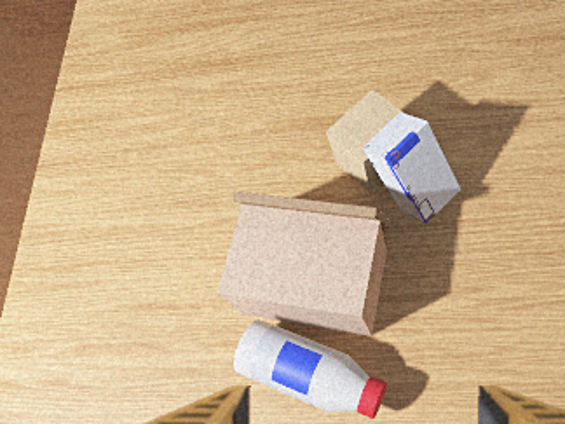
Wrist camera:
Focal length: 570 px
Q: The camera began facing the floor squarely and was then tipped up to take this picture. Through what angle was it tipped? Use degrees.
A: 29°
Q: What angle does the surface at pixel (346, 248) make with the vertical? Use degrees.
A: 90°
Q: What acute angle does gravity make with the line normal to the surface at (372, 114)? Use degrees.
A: 0°
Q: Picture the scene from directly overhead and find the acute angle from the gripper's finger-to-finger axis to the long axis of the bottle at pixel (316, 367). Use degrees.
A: 23°
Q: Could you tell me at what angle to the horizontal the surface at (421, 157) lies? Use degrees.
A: 62°
